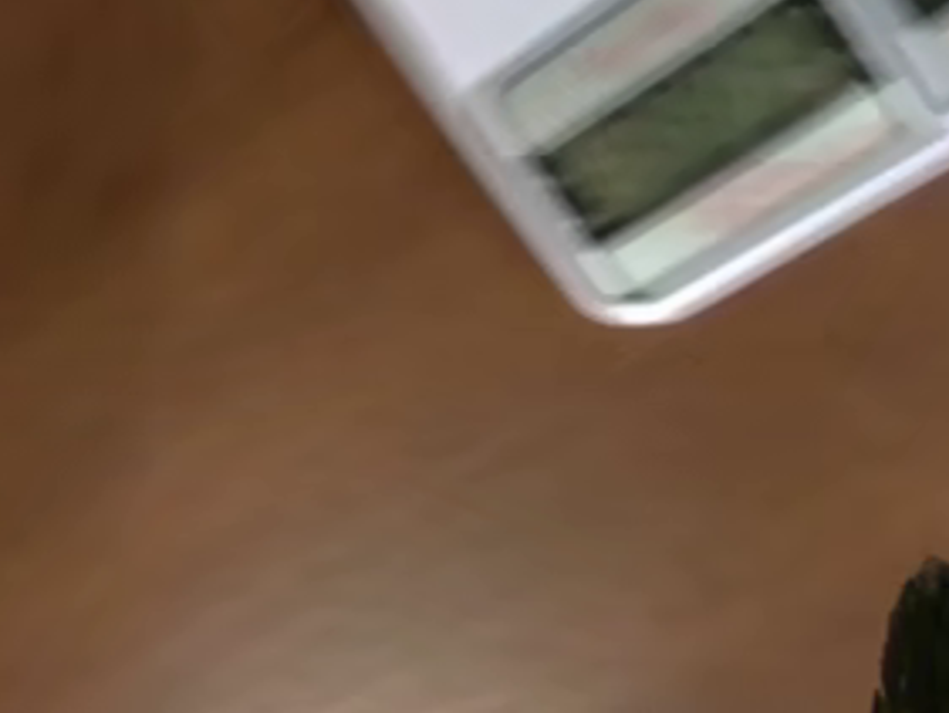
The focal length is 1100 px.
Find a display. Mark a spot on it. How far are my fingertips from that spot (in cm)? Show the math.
Where the fingertips would meet: pixel (381, 612), depth ≈ 9.5 cm
Display: pixel (778, 69), depth ≈ 20.9 cm
Forward = object depth - fingertip depth = 20.9 - 9.5 = 11.4 cm
Right of the fingertips ≈ 7.5 cm
Down from the fingertips ≈ -6.3 cm
Straight-line distance = sqrt(forward^2 + right^2 + down^2) = sqrt(11.4^2 + 7.5^2 + (-6.3)^2) = 15.0 cm
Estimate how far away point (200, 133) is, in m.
0.269
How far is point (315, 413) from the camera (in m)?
0.275
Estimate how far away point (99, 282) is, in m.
0.286
